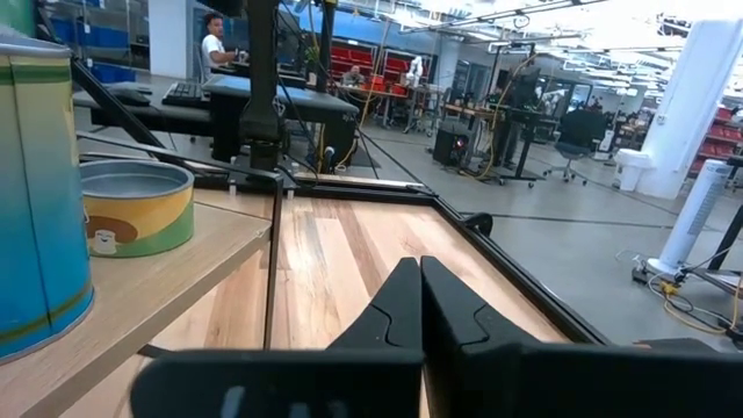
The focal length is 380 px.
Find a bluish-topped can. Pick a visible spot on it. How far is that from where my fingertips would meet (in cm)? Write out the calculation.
Where the fingertips would meet: at (415, 275), depth ≈ 10.9 cm
Bluish-topped can: at (44, 268), depth ≈ 12.5 cm
Ahead = object depth - fingertip depth = 12.5 - 10.9 = 1.6 cm
Right of the fingertips ≈ -12.3 cm
Down from the fingertips ≈ 0.1 cm
Total distance = sqrt(ahead^2 + right^2 + down^2) = sqrt(1.6^2 + (-12.3)^2 + 0.1^2) = 12.4 cm
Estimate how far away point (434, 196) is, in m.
0.868
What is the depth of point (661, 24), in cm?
478.4
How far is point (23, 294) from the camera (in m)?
0.122
